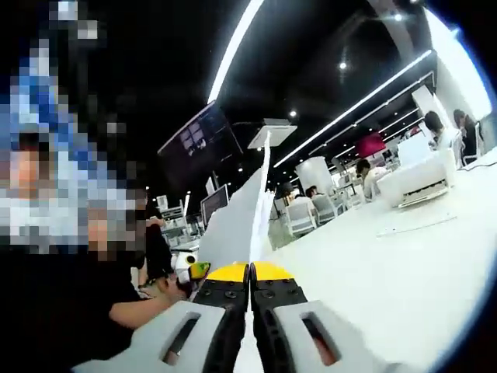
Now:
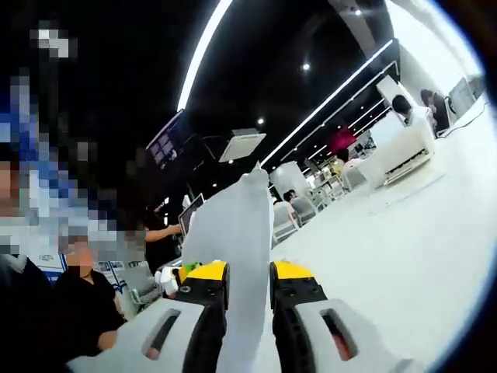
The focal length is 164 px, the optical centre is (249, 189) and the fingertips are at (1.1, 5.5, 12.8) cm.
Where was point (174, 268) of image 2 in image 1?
[189, 255]
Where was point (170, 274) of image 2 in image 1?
[185, 261]
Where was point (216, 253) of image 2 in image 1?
[225, 252]
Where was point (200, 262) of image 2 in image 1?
[209, 262]
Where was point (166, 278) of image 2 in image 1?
[181, 265]
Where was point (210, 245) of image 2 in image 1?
[222, 244]
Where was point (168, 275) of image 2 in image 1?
[182, 262]
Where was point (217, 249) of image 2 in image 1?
[226, 249]
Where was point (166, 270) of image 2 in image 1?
[181, 257]
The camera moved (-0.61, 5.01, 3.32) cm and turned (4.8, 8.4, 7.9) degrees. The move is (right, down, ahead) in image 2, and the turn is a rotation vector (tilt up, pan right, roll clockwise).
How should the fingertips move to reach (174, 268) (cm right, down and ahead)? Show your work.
In image 1: (189, 255)
Lens distortion: too large to triangulate
Depth: about 29.3 cm
Right of the camera: about -15.9 cm
Down from the camera: about 16.9 cm
From the fingertips = (right, down, depth) - fingertips = (-15.9, 16.9, 29.3) - (1.1, 5.5, 12.8) = (-17.0, 11.4, 16.5) cm
Between the fingers? no
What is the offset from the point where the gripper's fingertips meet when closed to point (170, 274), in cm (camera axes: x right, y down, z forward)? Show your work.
In image 1: (185, 261)
Lens distortion: too large to triangulate
Depth: about 27.3 cm
Right of the camera: about -16.0 cm
Down from the camera: about 17.4 cm
From the fingertips = (right, down, depth) - fingertips = (-16.0, 17.4, 27.3) - (1.1, 5.5, 12.8) = (-17.1, 11.9, 14.5) cm
Between the fingers? no
